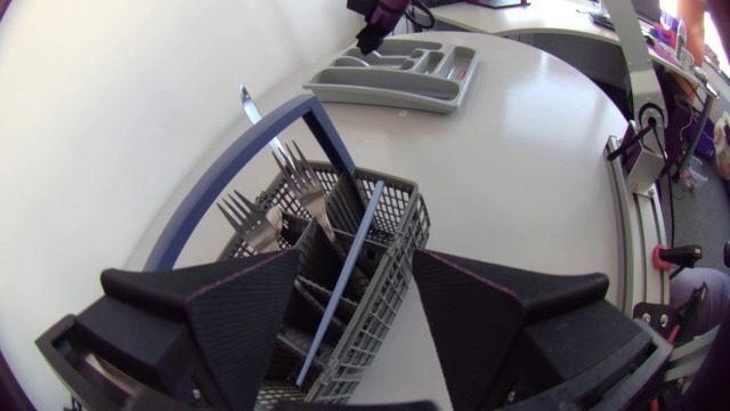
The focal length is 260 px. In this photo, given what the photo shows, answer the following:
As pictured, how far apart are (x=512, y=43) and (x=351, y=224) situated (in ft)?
2.43

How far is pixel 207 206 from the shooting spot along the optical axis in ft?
0.40

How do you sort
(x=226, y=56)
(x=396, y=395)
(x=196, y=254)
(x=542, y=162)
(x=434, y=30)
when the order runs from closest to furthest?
(x=396, y=395) → (x=542, y=162) → (x=196, y=254) → (x=226, y=56) → (x=434, y=30)

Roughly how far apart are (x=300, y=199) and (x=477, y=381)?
0.18 m

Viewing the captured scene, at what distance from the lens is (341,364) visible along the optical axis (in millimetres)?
145

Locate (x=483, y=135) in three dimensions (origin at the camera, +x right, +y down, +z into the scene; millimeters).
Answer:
(213, -84, 385)

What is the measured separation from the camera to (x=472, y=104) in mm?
443

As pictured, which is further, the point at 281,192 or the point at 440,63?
the point at 440,63

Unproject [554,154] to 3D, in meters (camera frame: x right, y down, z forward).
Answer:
(0.315, -0.049, 0.315)

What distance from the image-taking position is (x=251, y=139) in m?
0.14

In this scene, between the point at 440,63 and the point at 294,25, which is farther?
the point at 294,25

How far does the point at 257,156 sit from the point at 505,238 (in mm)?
484

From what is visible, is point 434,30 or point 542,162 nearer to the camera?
point 542,162

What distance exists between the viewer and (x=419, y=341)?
8.93 inches

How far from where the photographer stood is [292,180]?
0.21 meters

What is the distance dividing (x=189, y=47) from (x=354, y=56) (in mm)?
462

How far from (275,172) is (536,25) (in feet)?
3.49

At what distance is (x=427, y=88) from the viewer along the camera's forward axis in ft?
1.61

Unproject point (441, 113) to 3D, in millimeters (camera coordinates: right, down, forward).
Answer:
(162, -134, 447)

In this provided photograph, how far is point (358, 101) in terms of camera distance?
0.53 m

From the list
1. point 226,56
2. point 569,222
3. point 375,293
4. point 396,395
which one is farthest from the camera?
point 226,56

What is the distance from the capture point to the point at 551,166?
30.6 centimetres

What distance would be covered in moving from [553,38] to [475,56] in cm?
165.8
